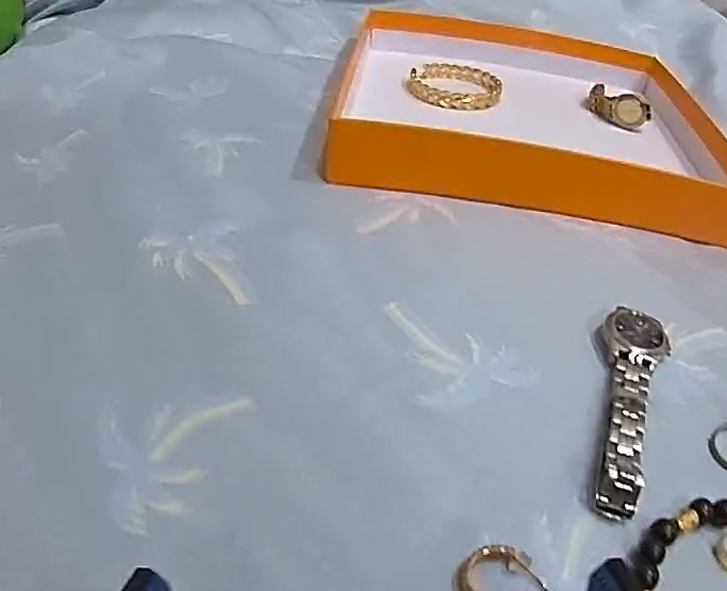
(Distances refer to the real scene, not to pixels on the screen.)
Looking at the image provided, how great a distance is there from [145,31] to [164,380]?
0.342m

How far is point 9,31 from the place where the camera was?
45.7cm

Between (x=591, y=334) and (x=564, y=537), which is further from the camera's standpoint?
(x=591, y=334)

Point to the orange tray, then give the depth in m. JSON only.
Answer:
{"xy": [535, 187], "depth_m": 0.273}

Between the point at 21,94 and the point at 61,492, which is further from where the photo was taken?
the point at 21,94

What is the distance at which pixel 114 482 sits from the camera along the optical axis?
151 millimetres

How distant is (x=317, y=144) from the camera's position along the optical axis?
0.315 m

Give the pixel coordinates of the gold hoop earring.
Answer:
(495, 579)

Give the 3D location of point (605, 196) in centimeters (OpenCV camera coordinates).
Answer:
(10.5, -4.6, 27.2)

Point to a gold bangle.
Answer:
(455, 83)

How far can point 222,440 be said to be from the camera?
0.544ft

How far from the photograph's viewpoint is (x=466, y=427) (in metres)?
0.176

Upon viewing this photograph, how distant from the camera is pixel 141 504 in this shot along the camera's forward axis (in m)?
0.148

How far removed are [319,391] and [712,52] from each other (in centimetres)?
44.1

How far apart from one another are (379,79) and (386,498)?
0.980ft

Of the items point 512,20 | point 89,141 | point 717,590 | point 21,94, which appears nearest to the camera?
point 717,590

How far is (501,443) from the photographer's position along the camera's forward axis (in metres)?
0.173

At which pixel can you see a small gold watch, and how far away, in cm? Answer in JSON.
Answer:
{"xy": [620, 103], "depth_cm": 36.9}

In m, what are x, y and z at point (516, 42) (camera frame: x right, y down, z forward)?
(0.104, -0.179, 0.424)

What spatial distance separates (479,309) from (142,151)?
0.600ft

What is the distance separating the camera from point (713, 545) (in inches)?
5.83
